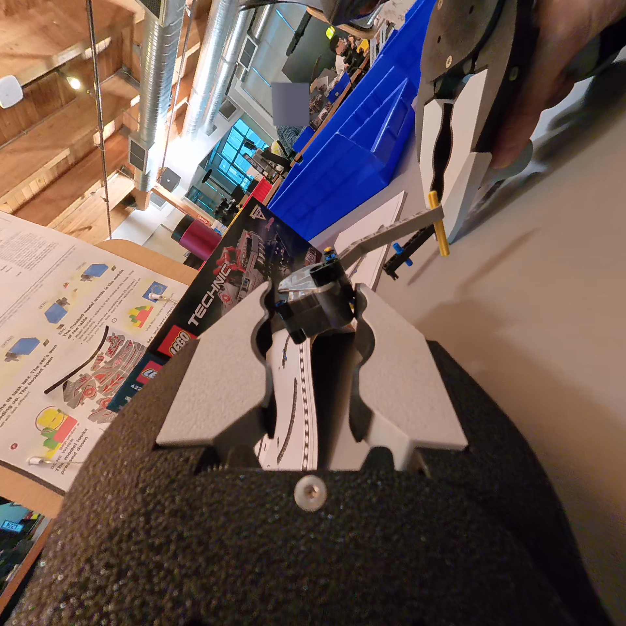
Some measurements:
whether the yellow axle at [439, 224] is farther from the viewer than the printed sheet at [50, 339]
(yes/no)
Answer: No
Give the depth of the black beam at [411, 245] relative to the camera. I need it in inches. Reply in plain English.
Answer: The camera sees the black beam at [411, 245] at a depth of 8.2 in.
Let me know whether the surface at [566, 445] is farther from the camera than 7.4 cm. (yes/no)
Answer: Yes
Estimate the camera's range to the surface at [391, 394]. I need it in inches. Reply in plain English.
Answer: In this image, the depth of the surface at [391, 394] is roughly 2.9 in.
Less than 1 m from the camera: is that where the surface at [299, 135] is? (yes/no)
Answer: No
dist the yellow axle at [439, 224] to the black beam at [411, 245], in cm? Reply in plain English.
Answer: The estimated distance from the black beam at [411, 245] to the yellow axle at [439, 224] is 4.5 cm.
